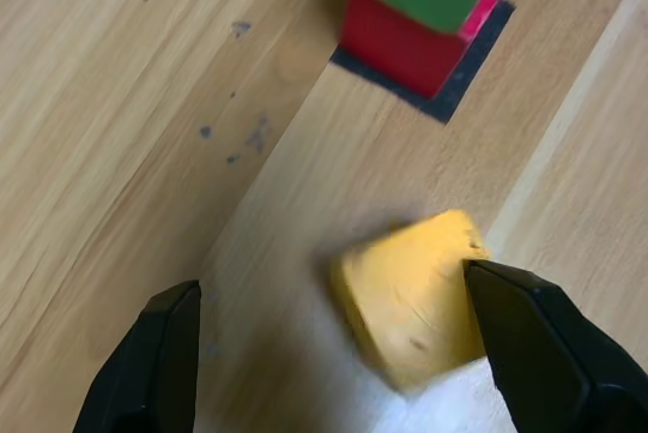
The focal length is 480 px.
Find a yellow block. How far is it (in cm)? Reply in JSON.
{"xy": [399, 284], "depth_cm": 13.0}
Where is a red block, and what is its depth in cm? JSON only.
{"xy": [410, 53], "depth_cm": 15.7}
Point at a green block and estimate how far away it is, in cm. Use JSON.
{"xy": [438, 2], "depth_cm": 12.9}
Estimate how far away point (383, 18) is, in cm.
15.0
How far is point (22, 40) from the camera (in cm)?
18.5
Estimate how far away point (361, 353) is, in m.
0.17
